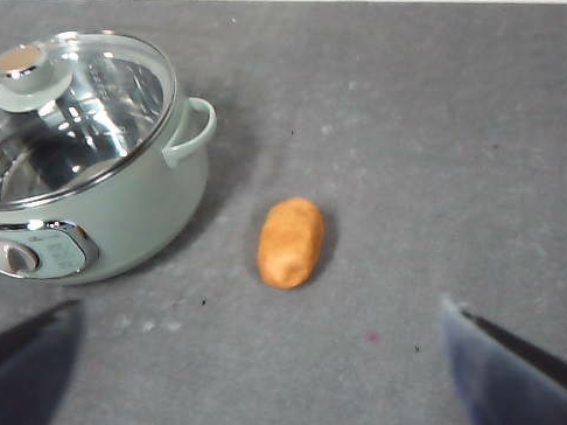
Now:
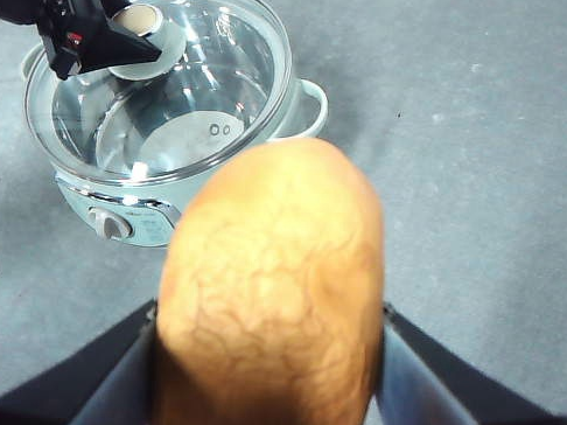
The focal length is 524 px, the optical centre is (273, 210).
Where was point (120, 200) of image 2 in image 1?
[24, 226]
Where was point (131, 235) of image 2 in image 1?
[38, 266]
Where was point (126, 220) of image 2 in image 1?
[31, 248]
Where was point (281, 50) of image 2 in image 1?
[166, 75]
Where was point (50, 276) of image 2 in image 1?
out of view
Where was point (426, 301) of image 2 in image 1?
[340, 283]
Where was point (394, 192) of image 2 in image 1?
[297, 195]
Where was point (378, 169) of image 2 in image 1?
[280, 179]
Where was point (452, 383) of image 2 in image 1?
on the gripper
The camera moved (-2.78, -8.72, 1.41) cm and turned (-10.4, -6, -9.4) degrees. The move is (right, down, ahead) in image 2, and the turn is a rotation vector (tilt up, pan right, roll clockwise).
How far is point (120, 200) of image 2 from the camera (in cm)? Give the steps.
Same point in image 1: (24, 226)
Lens distortion: small
With the camera's turn undone = (24, 226) rotated by (10.4, 6, 9.4) degrees = (93, 96)
Parallax in y = 96 − 200 = -104 px
Pixels from centre = 96 − 210 = -114 px
Depth = (focal length × move down − pixels from centre × move ahead) ÷ parallax = (524 × (-8.72) − (-114) × 1.41) ÷ (-104) = (-4569.28 − (-160.74)) ÷ (-104) = -4408.54 ÷ (-104) = 42.4 cm
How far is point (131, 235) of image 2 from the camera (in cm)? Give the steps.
Same point in image 1: (38, 266)
Lens distortion: small
With the camera's turn undone = (38, 266) rotated by (10.4, 6, 9.4) degrees = (102, 137)
Parallax in y = 137 − 235 = -98 px
Pixels from centre = 137 − 210 = -73 px
Depth = (focal length × move down − pixels from centre × move ahead) ÷ parallax = (524 × (-8.72) − (-73) × 1.41) ÷ (-98) = (-4569.28 − (-102.93)) ÷ (-98) = -4466.35 ÷ (-98) = 45.6 cm
